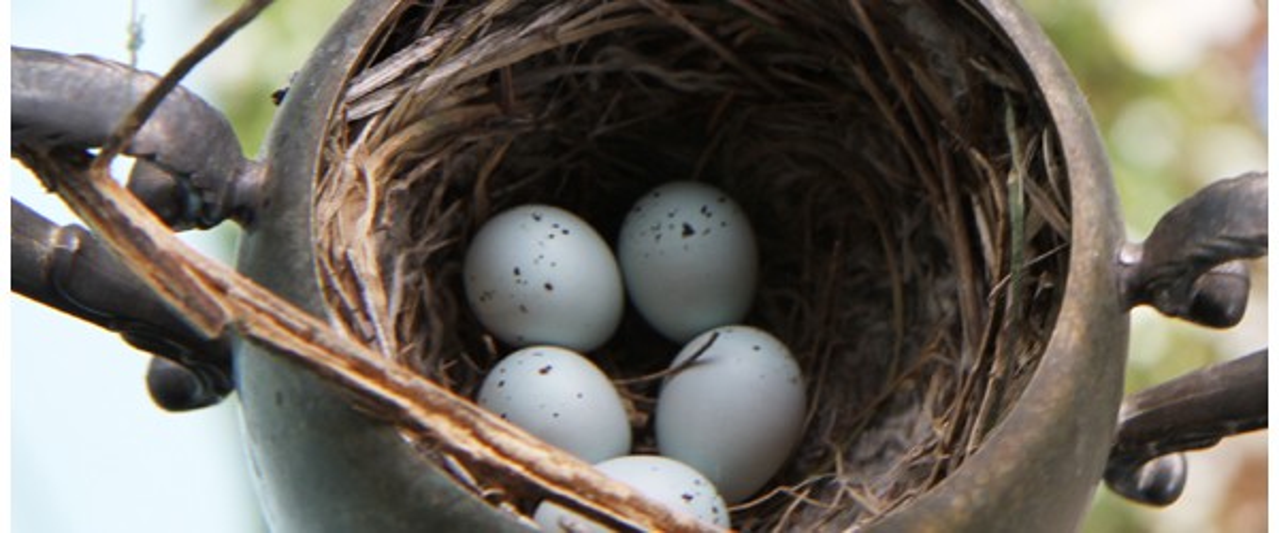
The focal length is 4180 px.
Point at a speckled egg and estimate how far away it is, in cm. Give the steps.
Position in the image: (732, 408)
Edge pixels: (725, 499), (740, 327)
Size in the image = sqrt((740 - 725)^2 + (499 - 327)^2) = 173 px
Real size ≈ 1.8 cm
Distance from the camera = focal length * real size / size in the image = 4180 * 1.8 / 173 = 43.5 cm
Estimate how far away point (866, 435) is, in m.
0.43
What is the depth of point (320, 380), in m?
0.36
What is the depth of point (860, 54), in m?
0.42
